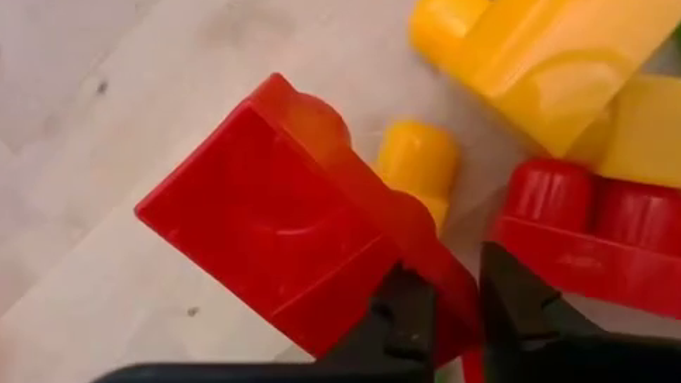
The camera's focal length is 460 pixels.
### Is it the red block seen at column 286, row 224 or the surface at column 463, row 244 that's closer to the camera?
the red block seen at column 286, row 224

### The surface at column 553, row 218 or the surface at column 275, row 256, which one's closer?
the surface at column 275, row 256

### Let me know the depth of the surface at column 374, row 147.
0.173m

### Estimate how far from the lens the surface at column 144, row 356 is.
0.210m

